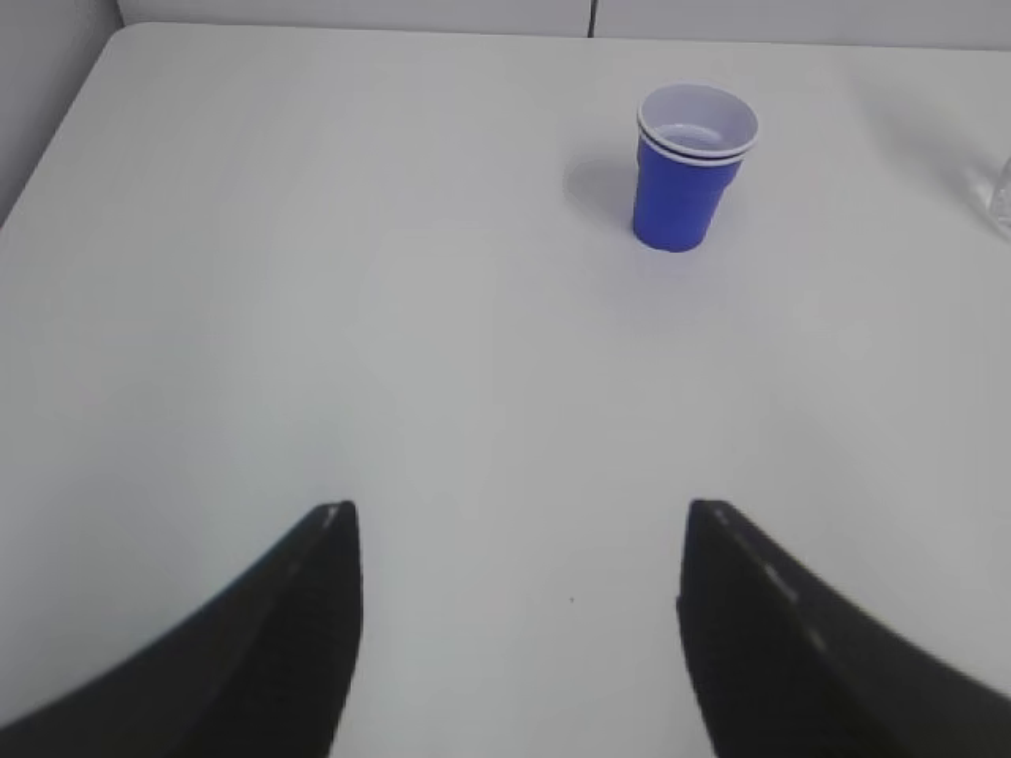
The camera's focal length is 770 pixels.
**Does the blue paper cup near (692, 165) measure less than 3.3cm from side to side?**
no

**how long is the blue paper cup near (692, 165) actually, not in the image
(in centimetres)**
10.1cm

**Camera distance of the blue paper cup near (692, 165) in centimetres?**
44.8cm

